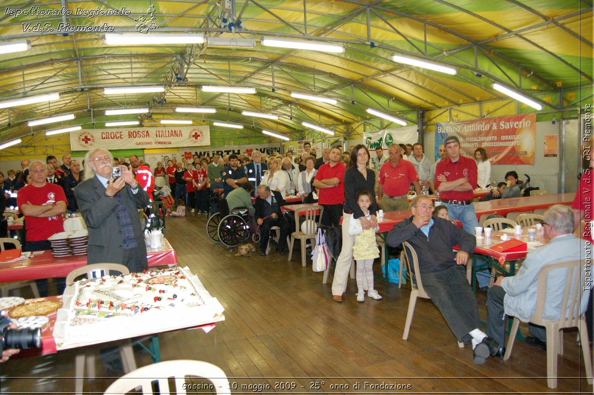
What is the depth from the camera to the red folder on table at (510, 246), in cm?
344.1
